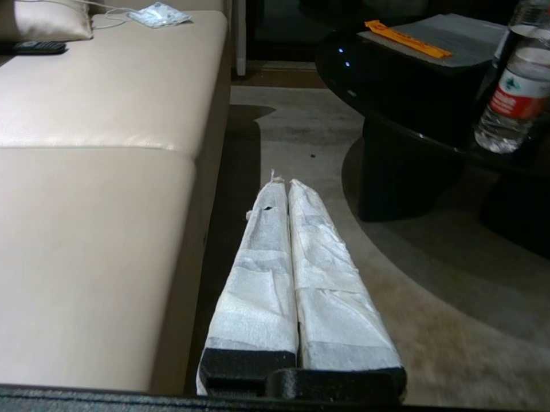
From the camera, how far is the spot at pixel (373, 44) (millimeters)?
about 1022 mm

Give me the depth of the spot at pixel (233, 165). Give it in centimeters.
about 131.4 cm

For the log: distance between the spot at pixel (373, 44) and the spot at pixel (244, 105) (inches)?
about 30.2 in

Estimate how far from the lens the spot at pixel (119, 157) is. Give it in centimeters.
about 55.8 cm

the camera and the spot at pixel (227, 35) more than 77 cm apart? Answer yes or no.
yes

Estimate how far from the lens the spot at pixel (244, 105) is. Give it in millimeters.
about 1673 mm

